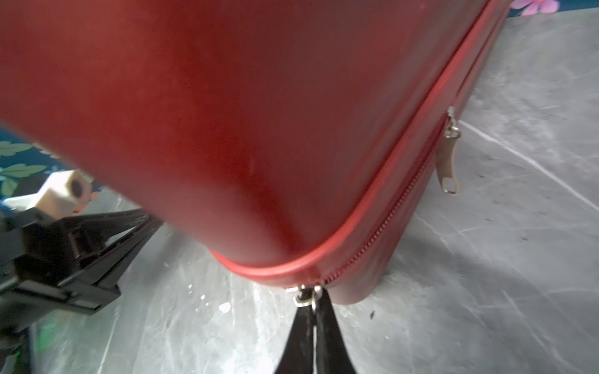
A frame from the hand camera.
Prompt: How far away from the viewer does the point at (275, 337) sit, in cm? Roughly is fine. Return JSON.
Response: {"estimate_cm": 19}

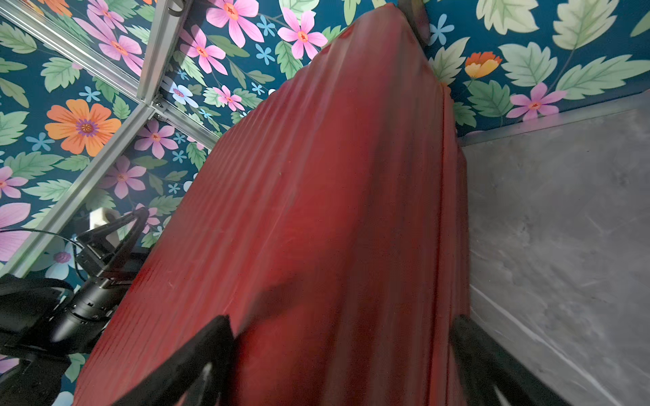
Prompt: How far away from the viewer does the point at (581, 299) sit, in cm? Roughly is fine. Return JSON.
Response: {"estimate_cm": 21}

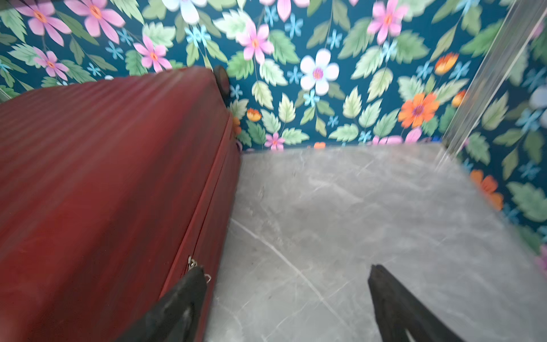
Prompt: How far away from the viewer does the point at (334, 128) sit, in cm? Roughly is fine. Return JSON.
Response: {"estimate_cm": 52}

